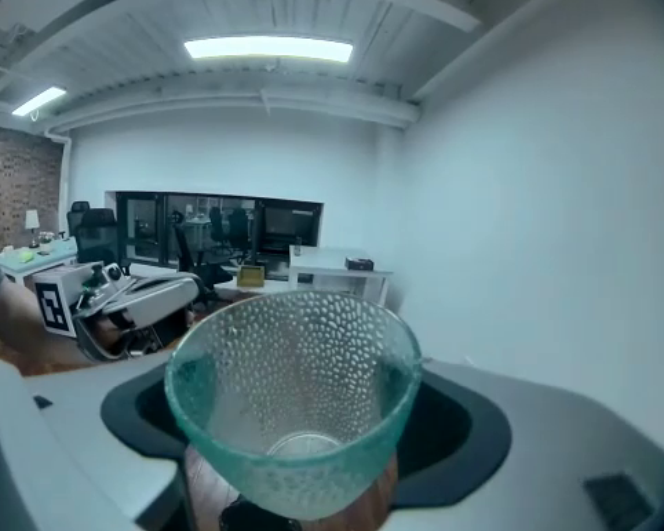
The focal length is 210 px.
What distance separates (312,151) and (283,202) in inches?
30.40

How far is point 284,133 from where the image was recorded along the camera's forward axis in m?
2.230

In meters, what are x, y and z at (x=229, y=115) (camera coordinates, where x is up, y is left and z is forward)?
(1.901, 1.234, 2.028)

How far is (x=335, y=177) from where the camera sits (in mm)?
2490

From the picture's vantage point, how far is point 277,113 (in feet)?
7.019

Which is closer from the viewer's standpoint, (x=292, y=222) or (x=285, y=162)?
(x=285, y=162)

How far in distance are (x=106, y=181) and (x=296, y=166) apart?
115.75 inches

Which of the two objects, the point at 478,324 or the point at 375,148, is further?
the point at 375,148

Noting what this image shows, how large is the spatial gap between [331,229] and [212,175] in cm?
170.2

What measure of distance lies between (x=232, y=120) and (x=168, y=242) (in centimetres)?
203.4

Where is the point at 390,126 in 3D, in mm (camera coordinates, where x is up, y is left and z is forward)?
(1586, -730, 2126)

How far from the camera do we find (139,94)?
1.188 metres

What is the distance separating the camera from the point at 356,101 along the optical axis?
1.646 metres

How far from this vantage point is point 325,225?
2651mm

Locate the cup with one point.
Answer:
(291, 384)

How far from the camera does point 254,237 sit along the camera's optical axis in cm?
273.9

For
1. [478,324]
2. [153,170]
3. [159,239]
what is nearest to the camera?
[478,324]

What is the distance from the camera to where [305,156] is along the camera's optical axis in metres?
2.361
